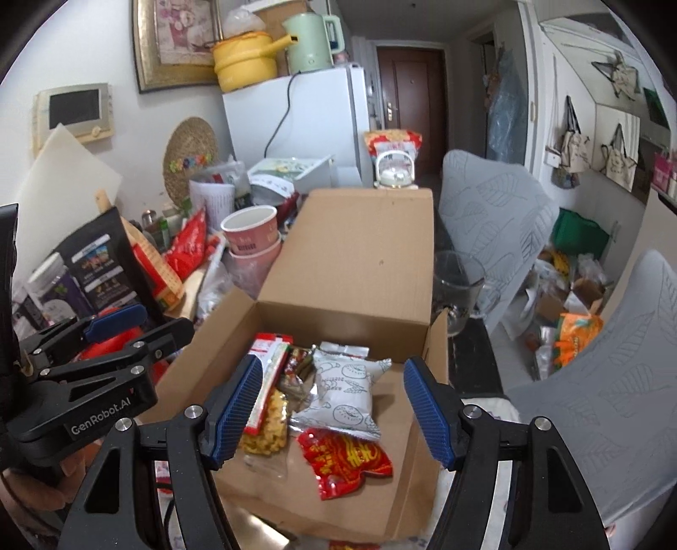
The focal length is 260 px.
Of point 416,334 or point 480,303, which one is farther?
point 480,303

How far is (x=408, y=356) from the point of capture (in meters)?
0.326

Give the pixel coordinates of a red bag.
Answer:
[347, 461]

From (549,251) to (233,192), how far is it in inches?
83.79

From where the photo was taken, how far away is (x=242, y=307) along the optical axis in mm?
330

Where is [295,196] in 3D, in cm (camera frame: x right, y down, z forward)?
(-6.7, -16.4, 43.6)

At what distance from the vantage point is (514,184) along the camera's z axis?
1.418ft

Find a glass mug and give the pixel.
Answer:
(458,288)

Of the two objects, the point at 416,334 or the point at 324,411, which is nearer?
the point at 324,411

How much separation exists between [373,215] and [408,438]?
12.57 inches

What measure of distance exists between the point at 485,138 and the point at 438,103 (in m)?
1.163

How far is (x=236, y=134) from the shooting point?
783 millimetres

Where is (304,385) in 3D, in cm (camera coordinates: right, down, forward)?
(-3.6, 11.7, 30.0)

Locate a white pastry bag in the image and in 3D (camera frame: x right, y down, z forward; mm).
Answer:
(342, 398), at (9, 102, 228)

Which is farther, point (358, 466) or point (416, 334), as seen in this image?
point (416, 334)

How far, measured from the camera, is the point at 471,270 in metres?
0.335

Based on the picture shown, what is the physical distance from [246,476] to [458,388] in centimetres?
28.8

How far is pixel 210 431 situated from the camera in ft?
0.217

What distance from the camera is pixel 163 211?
57.7 centimetres

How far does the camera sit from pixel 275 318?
0.357 metres
